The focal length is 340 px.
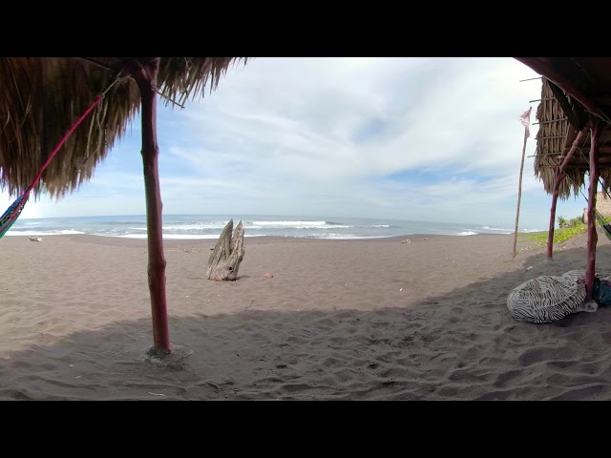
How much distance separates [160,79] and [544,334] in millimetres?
4205

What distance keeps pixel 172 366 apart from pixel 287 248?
30.4ft

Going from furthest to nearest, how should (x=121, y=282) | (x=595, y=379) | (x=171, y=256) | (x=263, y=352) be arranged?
(x=171, y=256), (x=121, y=282), (x=263, y=352), (x=595, y=379)

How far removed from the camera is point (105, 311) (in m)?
4.21

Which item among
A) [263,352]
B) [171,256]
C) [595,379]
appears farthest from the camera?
[171,256]

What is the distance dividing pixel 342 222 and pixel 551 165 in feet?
101

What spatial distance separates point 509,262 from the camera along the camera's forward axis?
296 inches

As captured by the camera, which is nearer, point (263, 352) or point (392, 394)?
point (392, 394)

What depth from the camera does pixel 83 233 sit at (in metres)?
18.2

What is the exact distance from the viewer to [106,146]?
11.1 feet

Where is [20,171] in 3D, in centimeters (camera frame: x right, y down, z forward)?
(-239, -48, 286)

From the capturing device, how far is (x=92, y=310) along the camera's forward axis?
4160mm

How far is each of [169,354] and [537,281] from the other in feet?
12.5

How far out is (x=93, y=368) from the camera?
8.38 feet

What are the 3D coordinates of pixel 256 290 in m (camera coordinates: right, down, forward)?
(-0.82, 1.03, 5.68)

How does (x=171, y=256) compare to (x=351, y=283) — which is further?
(x=171, y=256)

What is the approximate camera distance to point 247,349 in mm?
3328

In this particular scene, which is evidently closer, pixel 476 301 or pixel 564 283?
pixel 564 283

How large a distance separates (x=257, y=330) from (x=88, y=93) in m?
2.81

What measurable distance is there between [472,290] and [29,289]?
6.52 m

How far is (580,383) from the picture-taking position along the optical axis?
2.28 meters

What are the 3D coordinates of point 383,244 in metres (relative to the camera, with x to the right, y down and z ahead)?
(3.08, 0.62, 13.48)

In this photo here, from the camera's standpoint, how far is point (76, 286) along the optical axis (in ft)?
17.4
